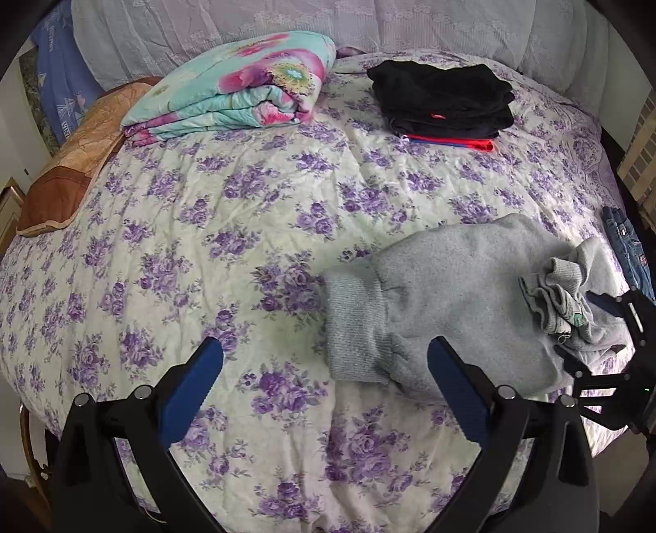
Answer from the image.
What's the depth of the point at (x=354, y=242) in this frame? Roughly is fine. From the lens, the point at (x=354, y=242) is about 275 millimeters away.
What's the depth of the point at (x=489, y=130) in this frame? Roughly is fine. From the lens, the point at (x=489, y=130) is about 341 millimeters away.
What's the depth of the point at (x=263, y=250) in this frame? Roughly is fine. From the lens, the point at (x=263, y=250) is about 256 millimeters away.
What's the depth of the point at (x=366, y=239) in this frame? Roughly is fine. From the lens, the point at (x=366, y=239) is about 279 millimeters away.
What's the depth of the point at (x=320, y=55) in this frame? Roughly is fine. From the lens, the point at (x=320, y=55) is about 415 millimeters away.
